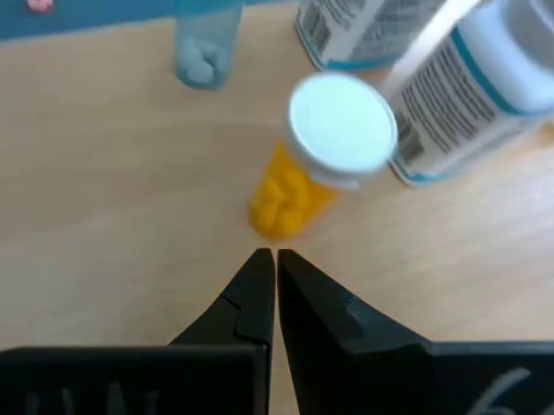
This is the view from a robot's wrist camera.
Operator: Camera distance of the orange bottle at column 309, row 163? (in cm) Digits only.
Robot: 8.4
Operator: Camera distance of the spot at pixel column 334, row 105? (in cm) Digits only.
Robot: 8.6
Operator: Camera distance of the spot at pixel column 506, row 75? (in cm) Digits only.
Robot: 10.2
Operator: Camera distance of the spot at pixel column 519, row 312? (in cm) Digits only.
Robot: 15.5
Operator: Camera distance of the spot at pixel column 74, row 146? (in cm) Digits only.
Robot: 12.7
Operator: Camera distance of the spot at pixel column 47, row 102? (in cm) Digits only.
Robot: 13.0
